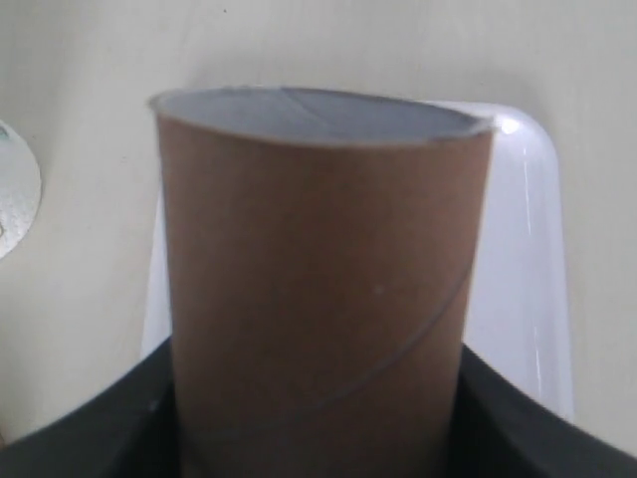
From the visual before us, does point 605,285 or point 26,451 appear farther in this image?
point 605,285

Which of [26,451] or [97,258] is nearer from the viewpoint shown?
[26,451]

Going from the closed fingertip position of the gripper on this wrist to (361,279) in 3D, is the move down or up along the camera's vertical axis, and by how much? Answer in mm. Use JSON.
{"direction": "up", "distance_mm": 24}

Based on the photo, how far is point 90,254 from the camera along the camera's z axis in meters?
0.237

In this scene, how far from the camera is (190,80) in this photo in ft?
0.847

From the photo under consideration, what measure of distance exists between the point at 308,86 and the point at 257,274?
0.700 feet

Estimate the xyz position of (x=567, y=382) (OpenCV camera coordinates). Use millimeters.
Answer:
(117, 77, 231)

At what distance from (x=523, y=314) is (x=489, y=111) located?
10.3 centimetres

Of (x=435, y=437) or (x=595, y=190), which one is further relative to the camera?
(x=595, y=190)

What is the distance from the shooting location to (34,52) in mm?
256

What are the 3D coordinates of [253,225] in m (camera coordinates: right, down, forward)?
(-0.008, 0.001, 0.061)

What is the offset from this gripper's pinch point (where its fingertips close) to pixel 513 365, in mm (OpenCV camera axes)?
(93, 38, 114)

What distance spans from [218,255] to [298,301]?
12 mm

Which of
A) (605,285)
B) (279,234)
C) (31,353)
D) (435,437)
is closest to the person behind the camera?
(279,234)

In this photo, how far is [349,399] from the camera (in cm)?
6.9

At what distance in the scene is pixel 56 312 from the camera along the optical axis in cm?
23.1

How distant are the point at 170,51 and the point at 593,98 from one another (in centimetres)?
22.9

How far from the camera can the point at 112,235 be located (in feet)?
0.786

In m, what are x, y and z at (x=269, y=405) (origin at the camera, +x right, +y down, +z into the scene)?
(-0.007, 0.026, 0.068)

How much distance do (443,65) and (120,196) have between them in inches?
7.19

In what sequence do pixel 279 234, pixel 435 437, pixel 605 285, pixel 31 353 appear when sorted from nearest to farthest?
pixel 279 234
pixel 435 437
pixel 31 353
pixel 605 285

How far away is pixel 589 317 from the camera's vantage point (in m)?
0.246

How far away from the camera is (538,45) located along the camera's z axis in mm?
274

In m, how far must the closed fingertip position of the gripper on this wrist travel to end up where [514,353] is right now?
0.152

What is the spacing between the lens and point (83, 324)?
230 millimetres

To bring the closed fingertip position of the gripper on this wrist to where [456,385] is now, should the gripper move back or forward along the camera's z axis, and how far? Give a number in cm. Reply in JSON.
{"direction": "back", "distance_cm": 3.3}

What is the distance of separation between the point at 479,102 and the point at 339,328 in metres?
0.229
